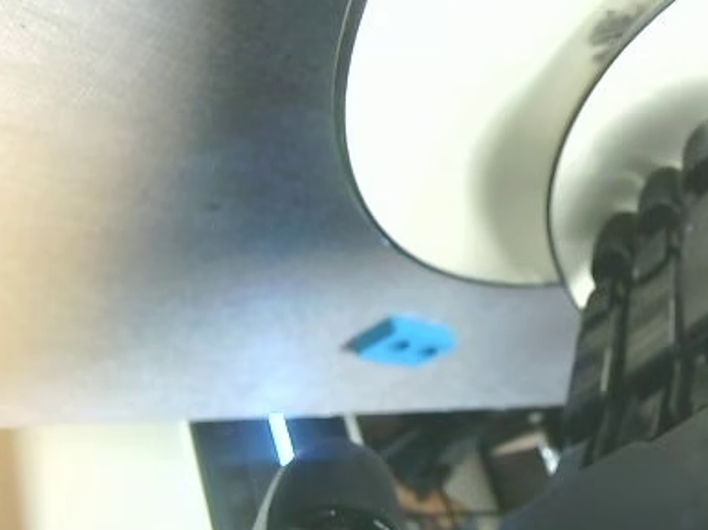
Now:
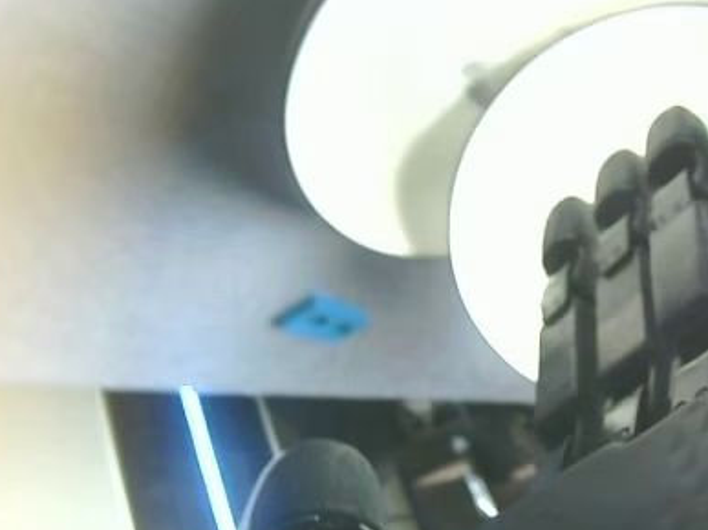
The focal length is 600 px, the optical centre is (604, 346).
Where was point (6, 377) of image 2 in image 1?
[44, 422]
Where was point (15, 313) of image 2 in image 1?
[37, 362]
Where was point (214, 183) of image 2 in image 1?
[260, 207]
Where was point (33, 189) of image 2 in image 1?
[19, 227]
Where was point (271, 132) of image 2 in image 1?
[329, 139]
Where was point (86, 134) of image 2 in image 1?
[74, 155]
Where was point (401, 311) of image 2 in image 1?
[492, 329]
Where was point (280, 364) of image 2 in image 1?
[358, 387]
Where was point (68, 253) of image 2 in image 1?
[85, 296]
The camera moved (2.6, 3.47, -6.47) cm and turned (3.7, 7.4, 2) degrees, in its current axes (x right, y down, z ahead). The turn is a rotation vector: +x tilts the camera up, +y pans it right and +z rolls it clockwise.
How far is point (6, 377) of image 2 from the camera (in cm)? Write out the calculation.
Same point in image 1: (44, 422)
Lens distortion: too large to triangulate
Estimated depth ≈ 24.8 cm
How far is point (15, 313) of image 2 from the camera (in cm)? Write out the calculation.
Same point in image 1: (37, 362)
Lens distortion: too large to triangulate
Estimated depth ≈ 22.2 cm
